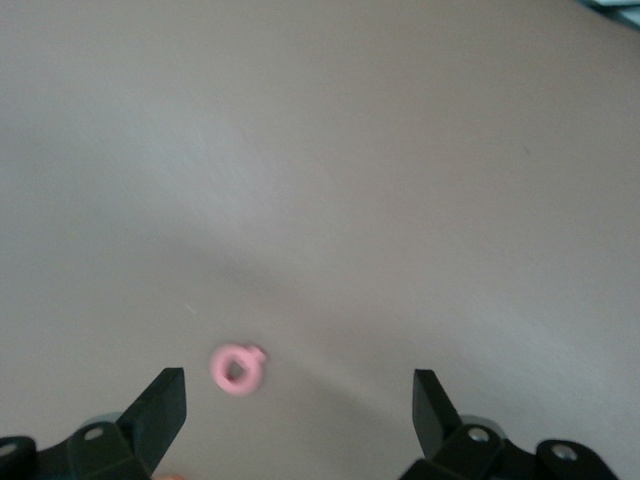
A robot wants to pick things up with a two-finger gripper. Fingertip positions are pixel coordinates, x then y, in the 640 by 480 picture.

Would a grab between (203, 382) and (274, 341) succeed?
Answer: Yes

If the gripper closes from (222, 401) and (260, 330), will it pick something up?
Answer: Yes

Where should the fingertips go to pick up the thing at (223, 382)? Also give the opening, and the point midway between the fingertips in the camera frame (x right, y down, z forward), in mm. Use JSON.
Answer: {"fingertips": [[209, 339], [265, 392]], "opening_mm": 56, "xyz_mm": [-62, 88, 281]}

